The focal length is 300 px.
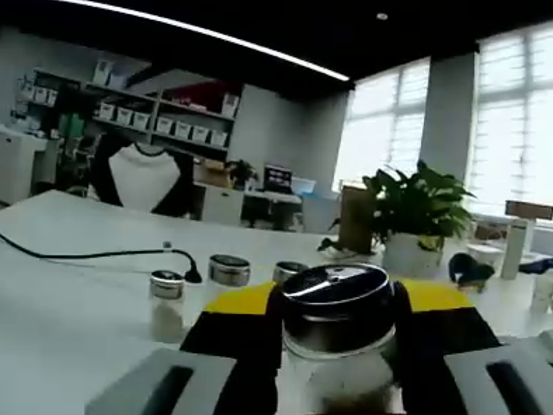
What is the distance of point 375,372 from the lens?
9.7cm

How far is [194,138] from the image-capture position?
4934 millimetres

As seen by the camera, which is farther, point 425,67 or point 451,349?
point 425,67

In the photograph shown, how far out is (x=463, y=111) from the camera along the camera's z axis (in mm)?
2307

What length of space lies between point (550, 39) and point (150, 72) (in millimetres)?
5788

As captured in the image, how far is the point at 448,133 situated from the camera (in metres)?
2.488

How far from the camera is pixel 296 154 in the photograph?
569.4 centimetres

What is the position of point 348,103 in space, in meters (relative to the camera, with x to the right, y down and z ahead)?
(1.116, -1.641, 4.343)

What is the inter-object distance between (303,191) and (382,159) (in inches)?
42.71

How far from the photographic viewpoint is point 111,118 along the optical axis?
4428mm

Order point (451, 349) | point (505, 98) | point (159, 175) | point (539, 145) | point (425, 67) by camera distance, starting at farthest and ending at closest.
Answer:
1. point (425, 67)
2. point (505, 98)
3. point (539, 145)
4. point (159, 175)
5. point (451, 349)

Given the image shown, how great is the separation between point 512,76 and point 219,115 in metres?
4.520

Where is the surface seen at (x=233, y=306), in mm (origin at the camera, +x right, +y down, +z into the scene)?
(-16, 35, 102)

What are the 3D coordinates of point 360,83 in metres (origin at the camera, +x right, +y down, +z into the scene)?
(1.251, -1.902, 4.120)

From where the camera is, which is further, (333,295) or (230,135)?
(230,135)

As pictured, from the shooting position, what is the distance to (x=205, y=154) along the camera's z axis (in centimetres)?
505.1

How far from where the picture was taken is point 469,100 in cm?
223.9

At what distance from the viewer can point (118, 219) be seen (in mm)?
885

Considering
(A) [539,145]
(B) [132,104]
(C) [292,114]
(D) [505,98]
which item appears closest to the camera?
(A) [539,145]

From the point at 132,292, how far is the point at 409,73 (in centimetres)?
372.5

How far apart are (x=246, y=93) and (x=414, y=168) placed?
11.666 feet

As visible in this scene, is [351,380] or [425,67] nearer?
[351,380]

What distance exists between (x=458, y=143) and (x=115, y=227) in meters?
2.778
